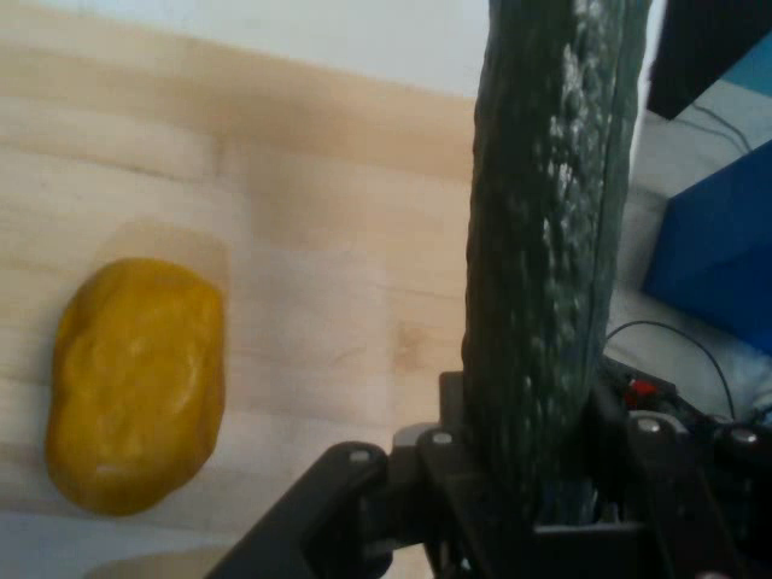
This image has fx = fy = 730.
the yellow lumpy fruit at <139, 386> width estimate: 61 millimeters
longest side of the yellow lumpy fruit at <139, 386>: 94 millimeters
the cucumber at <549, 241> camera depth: 139 millimeters
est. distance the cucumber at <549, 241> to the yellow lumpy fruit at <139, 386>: 172 millimeters
